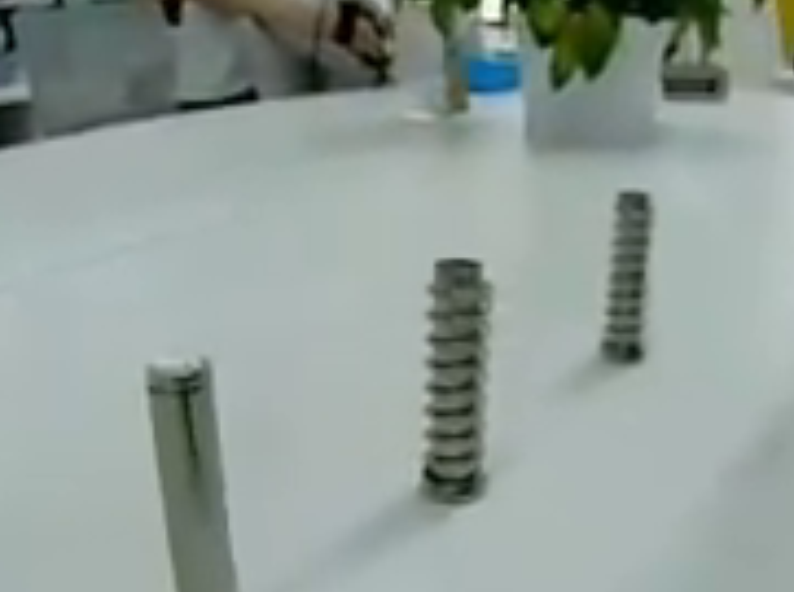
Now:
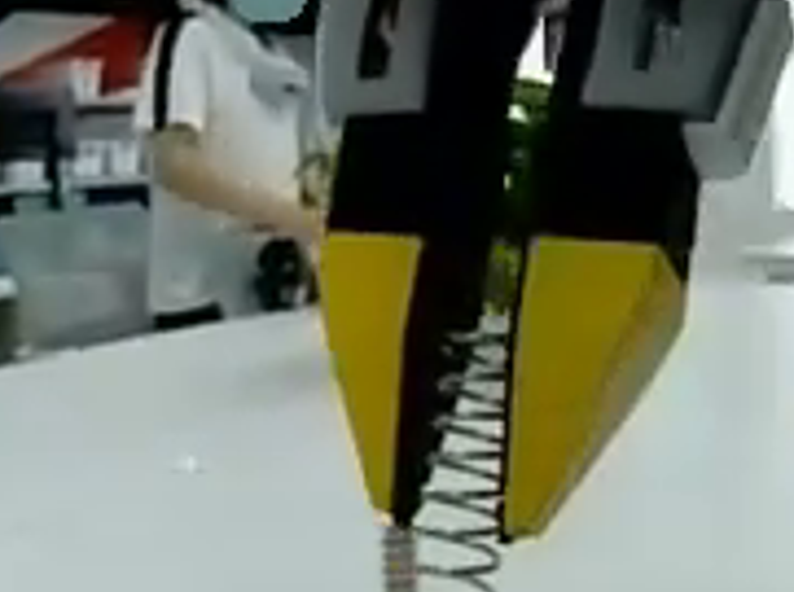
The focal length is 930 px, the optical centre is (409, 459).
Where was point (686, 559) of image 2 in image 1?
out of view
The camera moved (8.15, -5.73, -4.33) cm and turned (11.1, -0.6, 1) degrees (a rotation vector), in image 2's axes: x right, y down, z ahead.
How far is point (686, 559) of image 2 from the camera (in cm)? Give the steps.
Match in image 1: out of view, so can't triangulate
Estimated depth: about 45.5 cm
